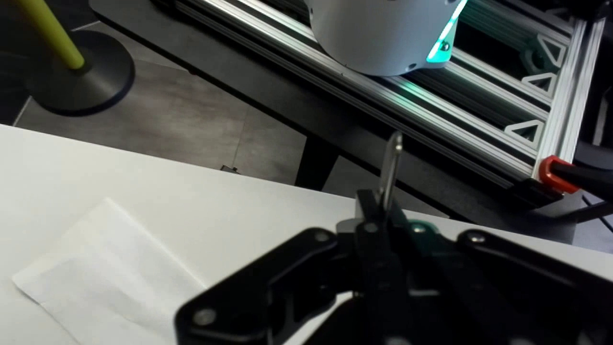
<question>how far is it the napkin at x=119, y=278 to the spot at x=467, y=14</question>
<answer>approximately 497 mm</answer>
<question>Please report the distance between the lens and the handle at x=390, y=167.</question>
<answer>approximately 149 mm</answer>
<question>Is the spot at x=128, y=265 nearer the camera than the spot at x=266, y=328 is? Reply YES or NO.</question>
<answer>NO</answer>
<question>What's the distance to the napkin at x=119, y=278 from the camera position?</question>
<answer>approximately 264 mm</answer>
